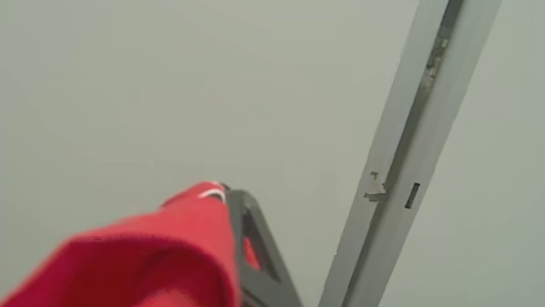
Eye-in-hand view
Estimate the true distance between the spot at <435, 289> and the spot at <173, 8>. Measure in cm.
52.1 cm or so.

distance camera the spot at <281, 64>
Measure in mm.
The spot at <281, 64> sits about 638 mm away.

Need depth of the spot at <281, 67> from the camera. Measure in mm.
639 mm.

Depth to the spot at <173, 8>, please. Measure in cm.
Depth: 61.0 cm.

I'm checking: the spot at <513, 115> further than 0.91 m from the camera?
no

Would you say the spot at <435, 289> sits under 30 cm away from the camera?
no

